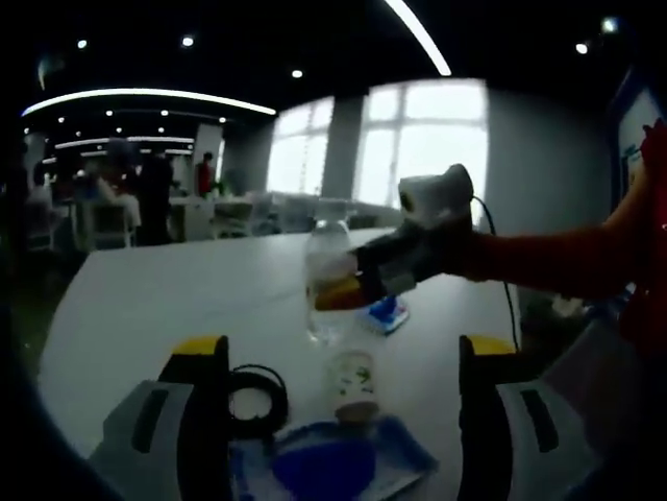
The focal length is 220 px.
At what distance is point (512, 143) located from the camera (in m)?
1.660

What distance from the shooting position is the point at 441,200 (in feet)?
0.647

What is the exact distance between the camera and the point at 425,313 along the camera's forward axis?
0.536m

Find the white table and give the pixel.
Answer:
(136, 312)

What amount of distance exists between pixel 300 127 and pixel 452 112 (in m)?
2.747

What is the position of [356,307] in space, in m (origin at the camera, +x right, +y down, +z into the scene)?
(0.014, 0.061, 0.213)

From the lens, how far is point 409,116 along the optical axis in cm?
241.3

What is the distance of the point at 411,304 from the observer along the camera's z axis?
0.582 meters

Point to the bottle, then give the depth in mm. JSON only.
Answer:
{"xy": [325, 272], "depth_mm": 217}

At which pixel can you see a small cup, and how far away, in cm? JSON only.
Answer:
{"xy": [353, 383], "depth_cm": 22.4}

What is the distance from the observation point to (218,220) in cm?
290.2

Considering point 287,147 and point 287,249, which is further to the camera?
point 287,147

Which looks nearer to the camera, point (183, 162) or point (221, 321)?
point (221, 321)

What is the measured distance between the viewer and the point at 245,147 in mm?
4930

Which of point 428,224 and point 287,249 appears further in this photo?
point 287,249

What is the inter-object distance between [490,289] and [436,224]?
2.505ft

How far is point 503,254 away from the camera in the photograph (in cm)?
20.4

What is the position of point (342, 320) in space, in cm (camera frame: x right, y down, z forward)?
(0.0, 8.3, 23.3)

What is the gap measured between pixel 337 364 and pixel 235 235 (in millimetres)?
2633

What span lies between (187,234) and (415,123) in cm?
330.7
